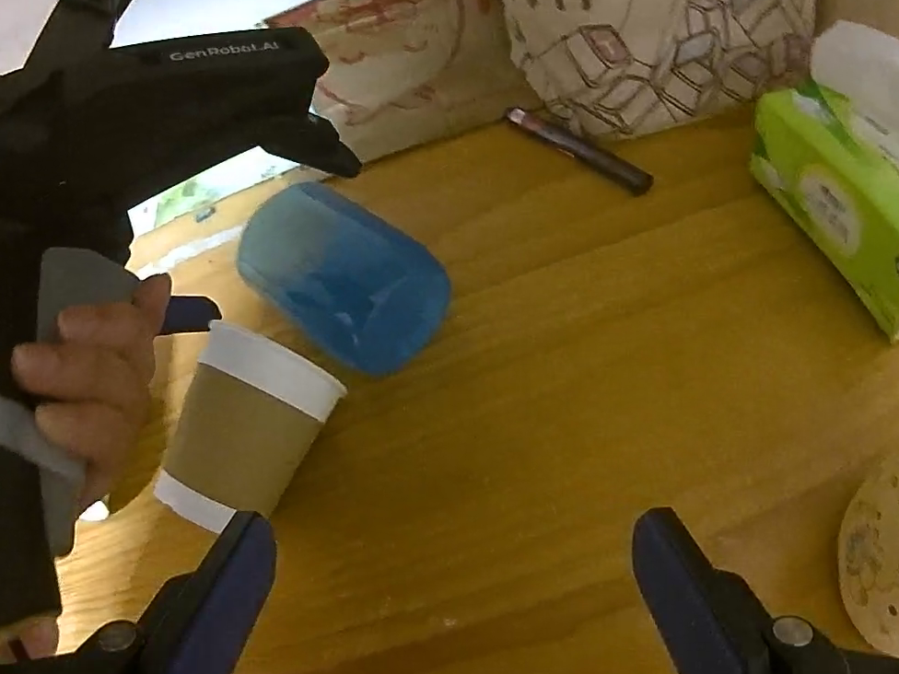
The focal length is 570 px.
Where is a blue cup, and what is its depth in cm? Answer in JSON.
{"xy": [347, 278], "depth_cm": 24.7}
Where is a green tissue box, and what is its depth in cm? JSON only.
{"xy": [859, 191], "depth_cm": 19.4}
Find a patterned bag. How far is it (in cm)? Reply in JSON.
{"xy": [675, 8], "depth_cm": 24.7}
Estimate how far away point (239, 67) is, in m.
0.13
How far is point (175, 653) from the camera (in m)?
0.07
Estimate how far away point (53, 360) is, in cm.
10.2
